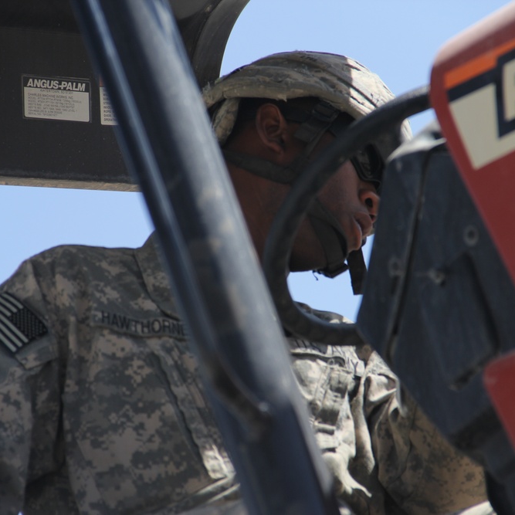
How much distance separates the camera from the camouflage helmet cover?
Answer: 2.42 meters
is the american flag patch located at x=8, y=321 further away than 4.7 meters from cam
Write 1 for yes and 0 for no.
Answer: 0
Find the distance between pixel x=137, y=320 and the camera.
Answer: 2.21 meters
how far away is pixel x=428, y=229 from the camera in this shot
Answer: 1.46 meters
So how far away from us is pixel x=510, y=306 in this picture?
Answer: 1.41 meters
